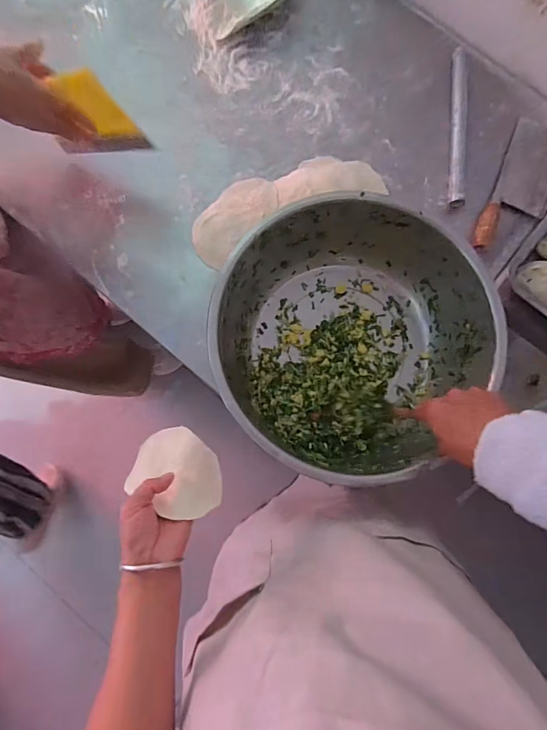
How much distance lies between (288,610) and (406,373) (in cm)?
41.9

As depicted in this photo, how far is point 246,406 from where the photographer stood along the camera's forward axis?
22.47 inches

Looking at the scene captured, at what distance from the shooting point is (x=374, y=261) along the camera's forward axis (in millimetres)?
676

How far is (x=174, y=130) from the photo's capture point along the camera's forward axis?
713 millimetres

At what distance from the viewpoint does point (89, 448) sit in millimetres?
1453

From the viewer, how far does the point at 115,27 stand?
73.0 cm

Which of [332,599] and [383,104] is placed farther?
[383,104]

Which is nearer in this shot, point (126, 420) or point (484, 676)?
point (484, 676)

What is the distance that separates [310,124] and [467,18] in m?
0.345

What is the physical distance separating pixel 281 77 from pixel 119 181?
34.7cm

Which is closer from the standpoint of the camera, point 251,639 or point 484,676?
point 484,676

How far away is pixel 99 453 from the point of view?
1474 millimetres

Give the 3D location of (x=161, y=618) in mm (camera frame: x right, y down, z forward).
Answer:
(-110, 249, 400)

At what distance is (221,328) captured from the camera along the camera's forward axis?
21.44 inches

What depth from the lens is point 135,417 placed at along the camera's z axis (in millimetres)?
1491

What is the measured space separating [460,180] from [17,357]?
0.864 metres

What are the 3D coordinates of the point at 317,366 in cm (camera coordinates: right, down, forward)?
(6.9, 0.2, 63.9)

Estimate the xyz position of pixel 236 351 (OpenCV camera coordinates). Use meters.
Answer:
(-0.057, -0.020, 0.630)

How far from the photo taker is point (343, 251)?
26.46 inches

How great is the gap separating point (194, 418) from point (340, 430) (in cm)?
97.4

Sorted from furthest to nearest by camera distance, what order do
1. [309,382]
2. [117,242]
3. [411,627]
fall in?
[117,242]
[309,382]
[411,627]

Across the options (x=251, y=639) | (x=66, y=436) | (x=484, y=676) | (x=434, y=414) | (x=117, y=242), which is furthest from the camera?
(x=66, y=436)

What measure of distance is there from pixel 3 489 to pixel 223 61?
3.790ft
